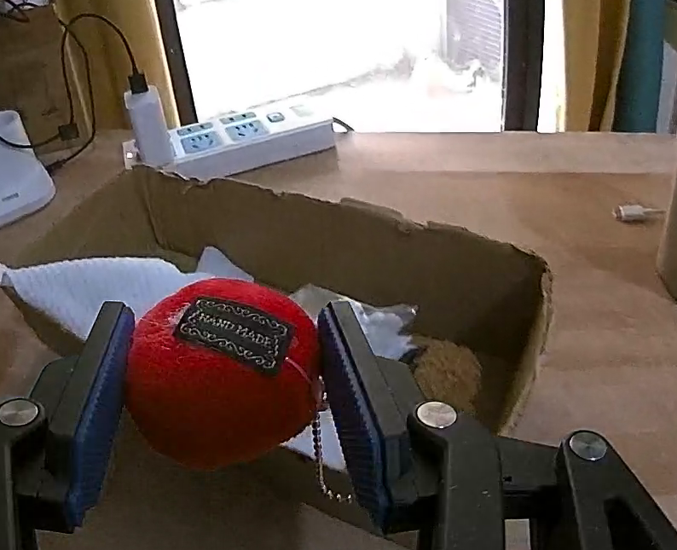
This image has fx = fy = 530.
closer to viewer the spot at (x=517, y=324) vs the spot at (x=306, y=38):
the spot at (x=517, y=324)
additional distance the spot at (x=316, y=161) beyond the spot at (x=469, y=219):
8.3 centimetres
real distance the spot at (x=141, y=70) to the spot at (x=26, y=200):
24.8 centimetres
the spot at (x=141, y=70) depth value:
56.5 centimetres
nearest pick (the spot at (x=54, y=349), the spot at (x=26, y=200)):
the spot at (x=54, y=349)
distance from the spot at (x=469, y=219) to the spot at (x=54, y=349):
28.9 centimetres
